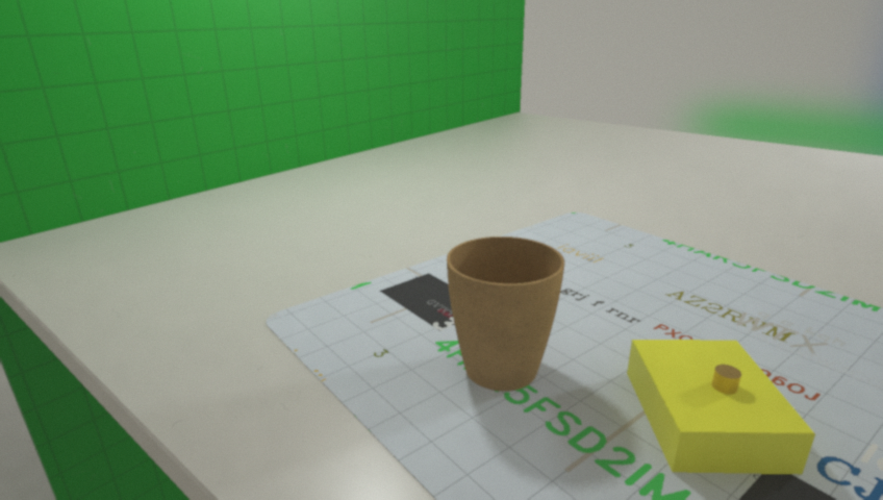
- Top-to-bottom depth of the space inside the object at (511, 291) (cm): 8.8 cm
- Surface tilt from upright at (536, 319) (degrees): 7 degrees
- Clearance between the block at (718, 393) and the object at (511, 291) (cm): 6.0 cm
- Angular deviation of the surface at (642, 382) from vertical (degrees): 0 degrees
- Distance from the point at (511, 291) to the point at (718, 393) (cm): 14.6 cm
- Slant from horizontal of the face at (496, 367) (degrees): 79 degrees
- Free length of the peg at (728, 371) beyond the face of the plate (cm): 1.2 cm
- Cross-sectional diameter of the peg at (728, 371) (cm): 1.5 cm
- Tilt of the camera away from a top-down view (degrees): 66 degrees
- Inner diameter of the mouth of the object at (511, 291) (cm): 7.9 cm
